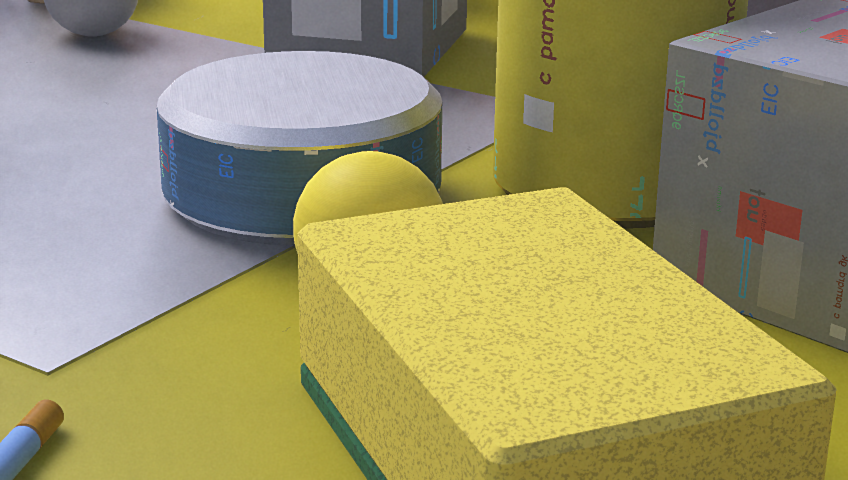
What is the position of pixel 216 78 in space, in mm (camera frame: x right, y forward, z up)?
(-63, 449, 49)

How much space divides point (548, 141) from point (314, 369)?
0.421ft

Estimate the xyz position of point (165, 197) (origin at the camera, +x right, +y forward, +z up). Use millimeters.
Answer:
(-77, 439, 13)

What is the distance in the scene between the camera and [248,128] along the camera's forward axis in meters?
0.408

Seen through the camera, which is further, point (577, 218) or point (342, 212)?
point (342, 212)

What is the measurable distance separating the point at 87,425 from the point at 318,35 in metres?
0.272

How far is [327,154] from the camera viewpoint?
1.336 ft

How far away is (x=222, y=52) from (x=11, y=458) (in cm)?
31.9

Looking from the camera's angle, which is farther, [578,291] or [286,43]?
[286,43]

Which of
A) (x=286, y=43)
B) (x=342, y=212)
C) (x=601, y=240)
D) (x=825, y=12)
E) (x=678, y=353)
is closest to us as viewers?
(x=678, y=353)

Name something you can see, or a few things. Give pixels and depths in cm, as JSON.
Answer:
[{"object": "can", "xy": [285, 133], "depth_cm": 40.7}]

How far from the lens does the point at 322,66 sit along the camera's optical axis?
0.462 meters

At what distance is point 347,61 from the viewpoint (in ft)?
1.533

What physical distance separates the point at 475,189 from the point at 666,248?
0.286 feet

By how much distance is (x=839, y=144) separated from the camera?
350 millimetres

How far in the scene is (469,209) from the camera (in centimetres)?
34.1

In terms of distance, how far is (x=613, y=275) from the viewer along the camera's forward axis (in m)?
0.309

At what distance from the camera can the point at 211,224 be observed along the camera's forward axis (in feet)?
1.383
